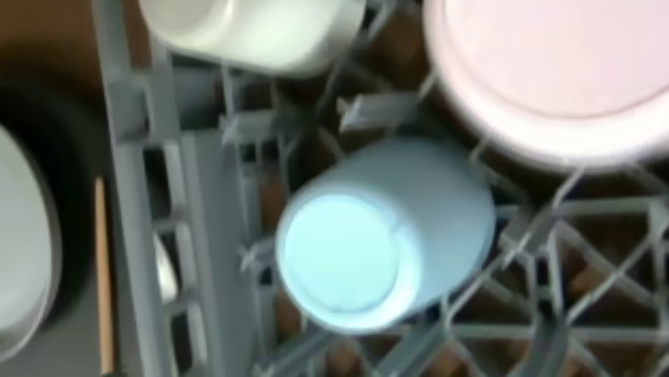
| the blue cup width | 6.1cm |
